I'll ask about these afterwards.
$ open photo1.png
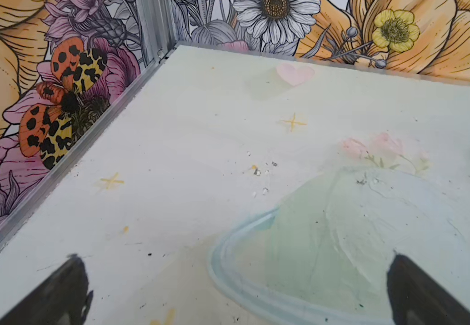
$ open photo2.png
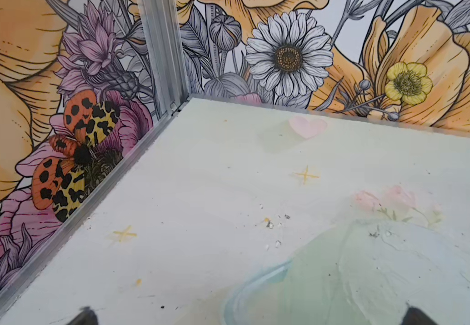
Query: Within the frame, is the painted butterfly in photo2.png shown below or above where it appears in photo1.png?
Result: Below
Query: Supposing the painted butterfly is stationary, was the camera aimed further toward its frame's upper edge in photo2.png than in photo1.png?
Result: Yes
